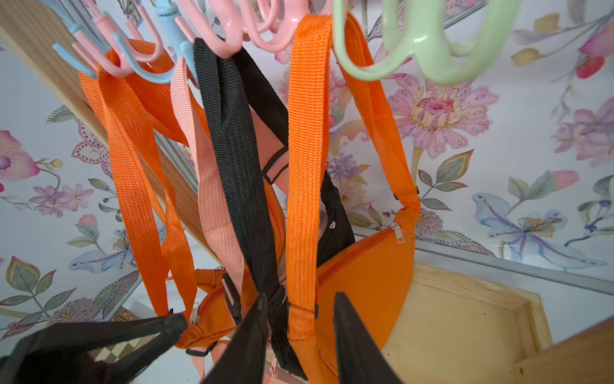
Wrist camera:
### If the orange strap at x=308, y=139 were nudged slightly leftward in the image, would it get farther sideways from the pale green plastic hook?
yes

### Which way do you tap the pale green plastic hook, right or left in this view, to open the gap between it and the black strap at x=224, y=100?
right

### To keep clear of the black strap at x=224, y=100, which way should the gripper head, right or left, from the camera's view?
right

### Moving straight at a fixed speed, which of the black strap at x=224, y=100 or the salmon-pink woven strap at x=218, y=231 would take the camera more seconds to touch?
the salmon-pink woven strap

